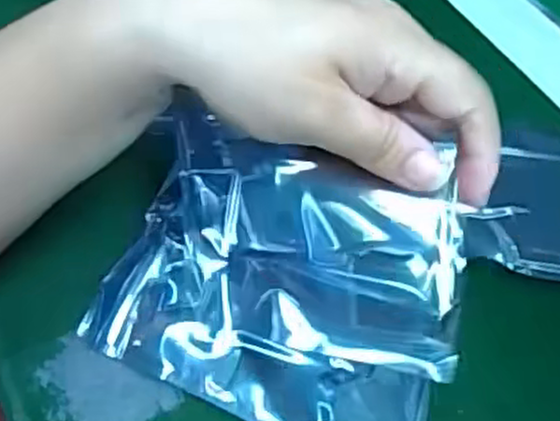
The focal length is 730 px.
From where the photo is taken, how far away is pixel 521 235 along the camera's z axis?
0.338 metres

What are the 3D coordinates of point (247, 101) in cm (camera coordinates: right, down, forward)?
(-1.1, -3.5, 23.0)

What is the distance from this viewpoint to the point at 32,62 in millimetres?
253

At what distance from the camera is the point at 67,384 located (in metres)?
0.295

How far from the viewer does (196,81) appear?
0.769 ft

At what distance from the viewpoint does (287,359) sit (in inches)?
11.61

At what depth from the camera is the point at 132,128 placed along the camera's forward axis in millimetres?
273

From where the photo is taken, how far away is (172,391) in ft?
0.963

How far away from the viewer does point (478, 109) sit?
24.5 centimetres

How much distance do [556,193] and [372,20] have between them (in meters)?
0.165

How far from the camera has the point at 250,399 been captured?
0.289 m

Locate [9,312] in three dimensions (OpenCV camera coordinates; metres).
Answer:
(-0.116, 0.044, 0.310)

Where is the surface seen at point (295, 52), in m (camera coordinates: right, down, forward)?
(0.005, -0.049, 0.225)
